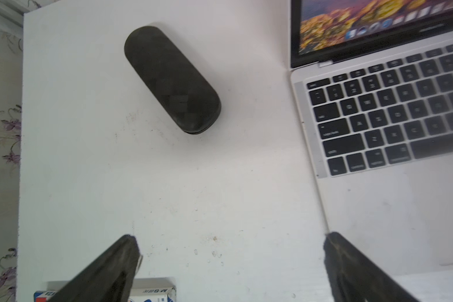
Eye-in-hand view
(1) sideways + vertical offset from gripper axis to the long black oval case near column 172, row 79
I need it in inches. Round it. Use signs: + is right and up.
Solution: (-3, +1)
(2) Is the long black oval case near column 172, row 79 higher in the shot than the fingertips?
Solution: yes
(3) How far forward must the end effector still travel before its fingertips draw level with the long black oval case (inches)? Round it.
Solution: 7
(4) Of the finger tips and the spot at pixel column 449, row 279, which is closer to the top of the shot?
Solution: the finger tips
